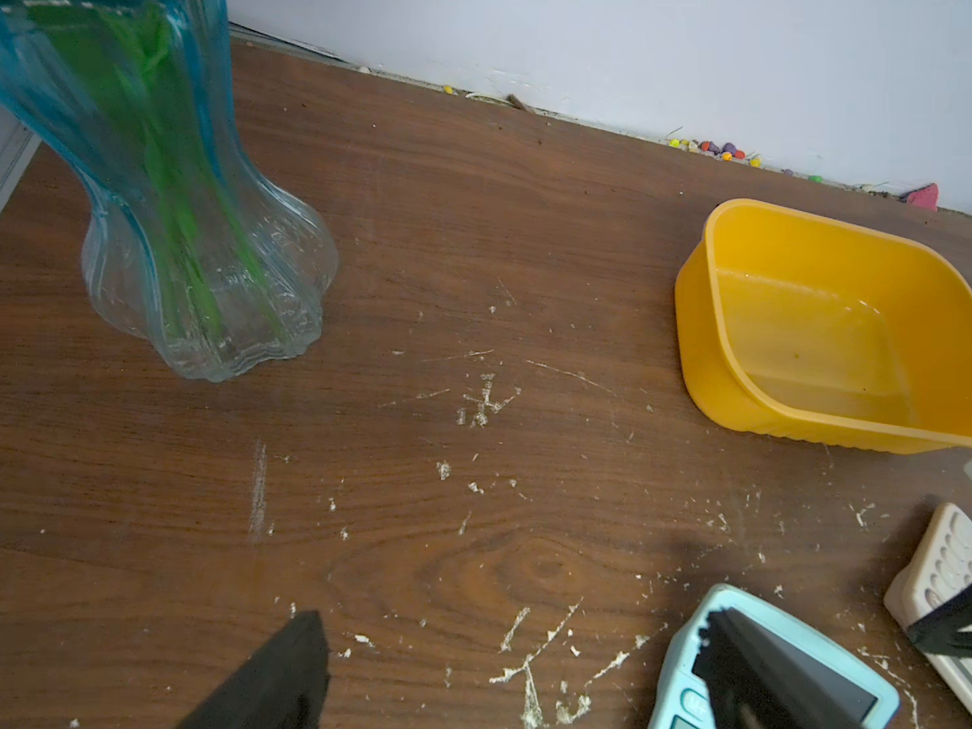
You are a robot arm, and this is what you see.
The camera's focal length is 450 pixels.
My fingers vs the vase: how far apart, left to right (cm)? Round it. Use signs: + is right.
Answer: -13
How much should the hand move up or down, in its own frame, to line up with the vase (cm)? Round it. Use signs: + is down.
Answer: -4
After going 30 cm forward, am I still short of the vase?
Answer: No.
